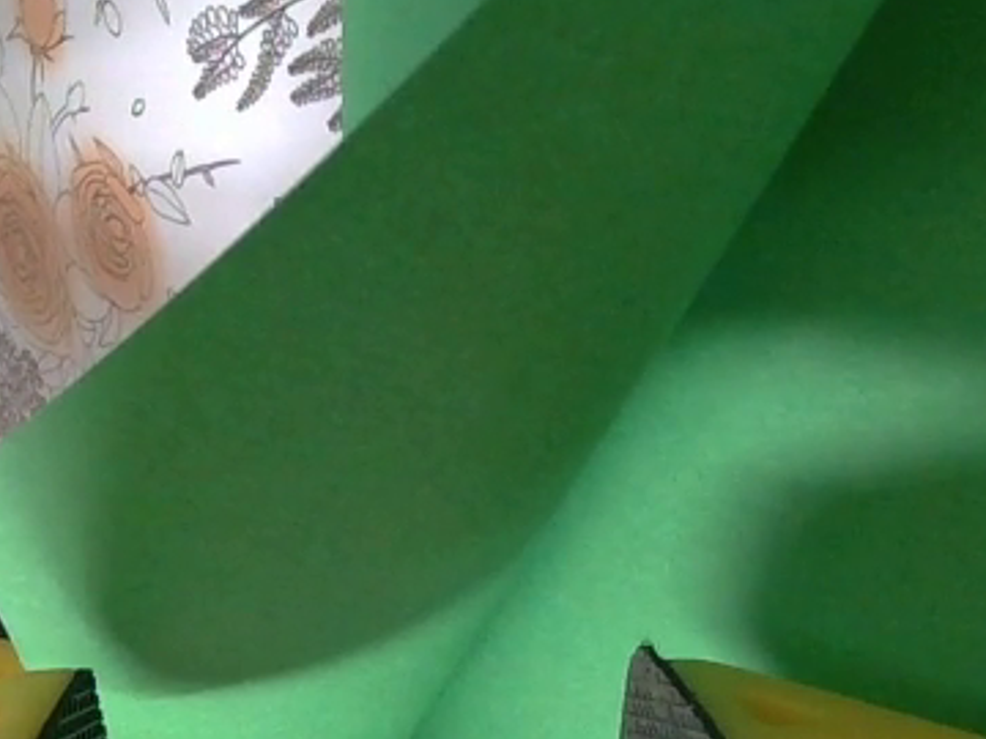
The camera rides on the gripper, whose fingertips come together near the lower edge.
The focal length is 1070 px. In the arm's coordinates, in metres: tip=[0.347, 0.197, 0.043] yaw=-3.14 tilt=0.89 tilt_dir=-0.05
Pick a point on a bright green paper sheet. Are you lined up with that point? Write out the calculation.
Bright green paper sheet: pixel (277, 513)
Where the gripper would land if it went straight down: (485, 642)
Gap right in the picture ≈ -0.006 m
Gap up in the picture ≈ 0.019 m
Picture right, in the arm's axes = (cos(yaw), sin(yaw)) = (cos(-3.14), sin(-3.14)) = (-1.000, -0.002)
Picture up, in the arm's axes = (-sin(yaw), cos(yaw)) = (0.002, -1.000)
Move = gap right × picture right + gap up × picture up = -0.006 × (-1.000, -0.002) + 0.019 × (0.002, -1.000) = (0.006, -0.019) m
Target = tip + move = (0.347, 0.197) + (0.006, -0.019) = (0.353, 0.178) m
Distance to move = √(0.006² + (-0.019)²) = 0.01992 m
Lined up (within 0.02 m)? 0.01992 < 0.02, so yes
